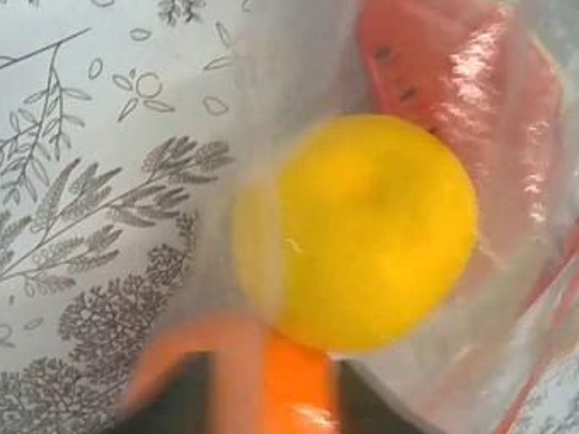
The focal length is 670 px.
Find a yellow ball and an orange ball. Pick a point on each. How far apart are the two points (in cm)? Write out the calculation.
Yellow ball: pixel (356, 242), depth ~ 18.8 cm
Orange ball: pixel (275, 370), depth ~ 20.7 cm
Gap across the image ~ 4.5 cm
Depth gap = 20.7 - 18.8 = 1.9 cm
Distance = sqrt(gap across the image**2 + depth gap**2) = sqrt(4.5**2 + 1.9**2) = 4.9 cm
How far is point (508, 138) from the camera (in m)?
0.237
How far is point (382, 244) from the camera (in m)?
0.188
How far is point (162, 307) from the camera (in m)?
0.251
